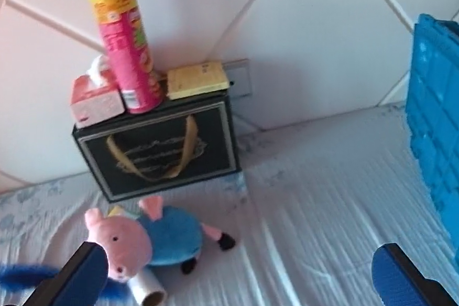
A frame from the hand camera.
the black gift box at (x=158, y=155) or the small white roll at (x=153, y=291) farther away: black gift box
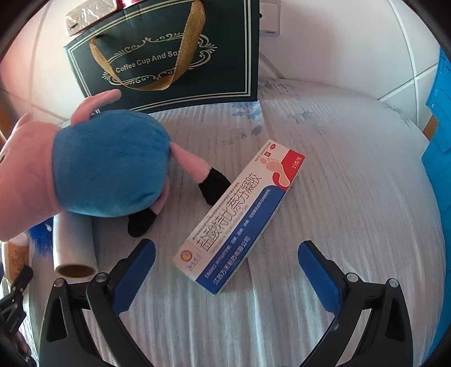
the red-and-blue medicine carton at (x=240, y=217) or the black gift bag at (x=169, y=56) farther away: black gift bag
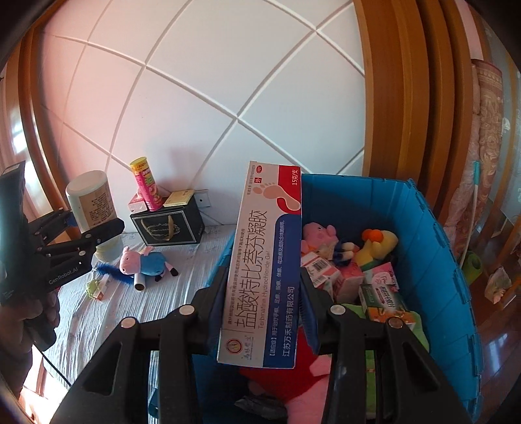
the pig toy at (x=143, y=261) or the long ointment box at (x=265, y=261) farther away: pig toy
